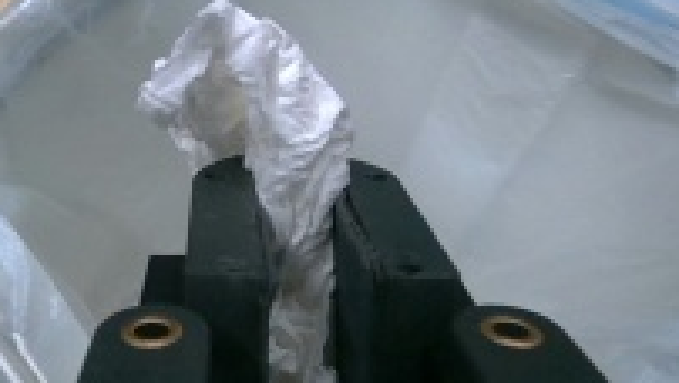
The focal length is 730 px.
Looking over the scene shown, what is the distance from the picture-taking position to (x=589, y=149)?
262mm

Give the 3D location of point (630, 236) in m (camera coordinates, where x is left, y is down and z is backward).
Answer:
(-0.085, 0.013, -0.233)

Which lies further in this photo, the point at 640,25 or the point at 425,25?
the point at 425,25

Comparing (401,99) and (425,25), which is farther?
(401,99)

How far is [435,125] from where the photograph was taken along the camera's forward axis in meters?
0.304

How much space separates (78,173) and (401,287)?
195 mm

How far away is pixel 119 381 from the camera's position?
61mm

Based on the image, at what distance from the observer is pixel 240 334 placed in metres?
0.077

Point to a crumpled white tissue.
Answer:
(263,125)

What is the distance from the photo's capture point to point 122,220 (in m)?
0.297

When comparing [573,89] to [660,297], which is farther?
[573,89]

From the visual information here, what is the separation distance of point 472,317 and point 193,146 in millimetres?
58

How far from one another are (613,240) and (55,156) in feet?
0.582

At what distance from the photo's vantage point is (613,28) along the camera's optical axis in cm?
21.8

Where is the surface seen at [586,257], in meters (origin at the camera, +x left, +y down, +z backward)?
(-0.077, 0.021, -0.250)

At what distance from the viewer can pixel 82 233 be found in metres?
0.266

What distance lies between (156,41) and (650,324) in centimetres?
16.1

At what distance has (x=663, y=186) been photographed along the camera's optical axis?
0.230 metres
